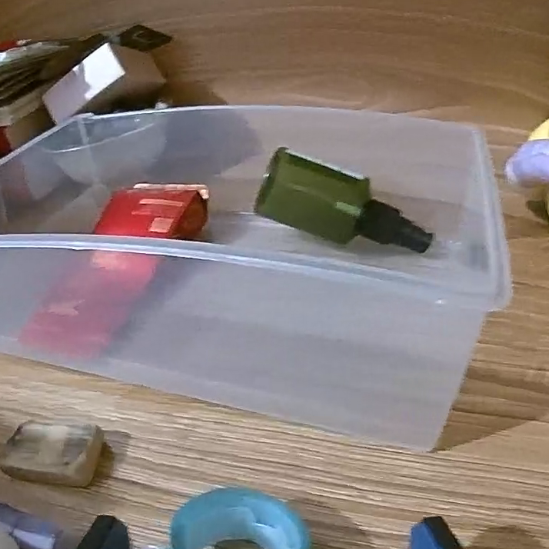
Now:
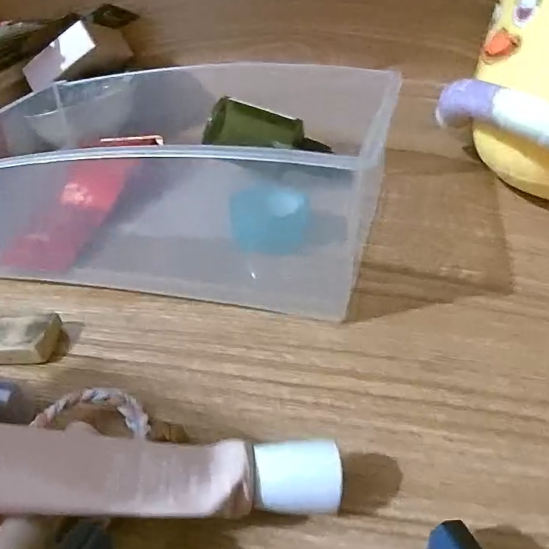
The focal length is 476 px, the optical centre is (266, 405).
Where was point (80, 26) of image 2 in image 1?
[107, 50]
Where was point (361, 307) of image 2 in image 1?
[450, 432]
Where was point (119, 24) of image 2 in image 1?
[150, 46]
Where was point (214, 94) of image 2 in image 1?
[264, 138]
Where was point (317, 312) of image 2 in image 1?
[405, 442]
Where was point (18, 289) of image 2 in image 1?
[44, 376]
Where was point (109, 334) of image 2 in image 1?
[160, 454]
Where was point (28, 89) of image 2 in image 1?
[48, 120]
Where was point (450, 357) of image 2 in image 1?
[543, 494]
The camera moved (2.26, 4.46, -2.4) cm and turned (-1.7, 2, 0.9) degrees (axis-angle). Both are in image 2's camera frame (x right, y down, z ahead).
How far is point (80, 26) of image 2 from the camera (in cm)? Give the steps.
Match in image 1: (107, 50)
Lens distortion: too large to triangulate
Estimated depth ≈ 26.9 cm
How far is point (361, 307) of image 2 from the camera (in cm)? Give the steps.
Match in image 1: (450, 432)
Lens distortion: too large to triangulate
Estimated depth ≈ 19.8 cm
